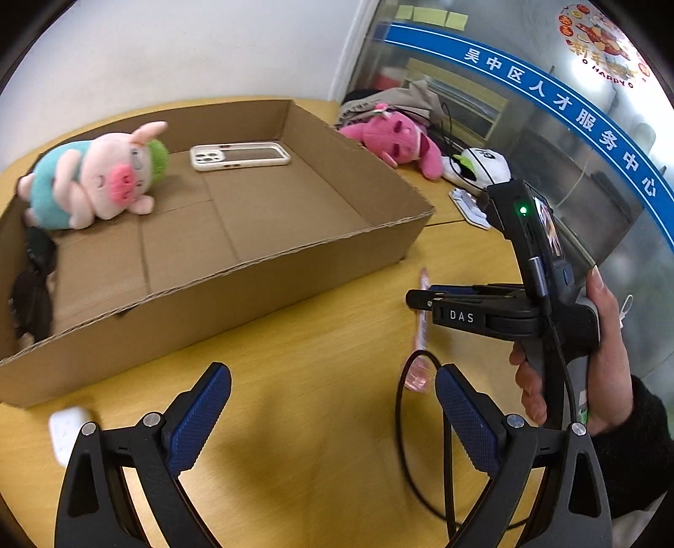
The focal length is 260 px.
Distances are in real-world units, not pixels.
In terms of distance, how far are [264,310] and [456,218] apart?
38.8cm

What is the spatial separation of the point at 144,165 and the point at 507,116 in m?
0.831

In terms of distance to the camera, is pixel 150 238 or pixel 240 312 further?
pixel 150 238

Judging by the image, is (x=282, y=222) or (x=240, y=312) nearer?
(x=240, y=312)

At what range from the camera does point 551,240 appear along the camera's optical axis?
0.110 metres

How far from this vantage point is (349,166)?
1.010 feet

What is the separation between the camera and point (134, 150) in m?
0.170

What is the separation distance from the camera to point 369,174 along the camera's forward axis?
0.935 ft

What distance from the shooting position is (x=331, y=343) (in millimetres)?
203

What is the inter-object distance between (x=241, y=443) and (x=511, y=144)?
84.6 centimetres

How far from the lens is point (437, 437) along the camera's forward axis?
0.172 m

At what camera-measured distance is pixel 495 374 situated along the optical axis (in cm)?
22.6

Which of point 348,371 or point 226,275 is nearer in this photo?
point 226,275

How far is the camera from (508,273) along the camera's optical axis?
361 mm

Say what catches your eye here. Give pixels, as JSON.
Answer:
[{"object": "white case", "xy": [66, 429]}]

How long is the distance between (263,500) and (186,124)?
18.00 inches

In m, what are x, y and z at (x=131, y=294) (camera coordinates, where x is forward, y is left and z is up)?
(0.168, 0.169, -0.003)

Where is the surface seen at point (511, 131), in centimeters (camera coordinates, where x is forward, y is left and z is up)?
(49.4, -50.2, 44.8)
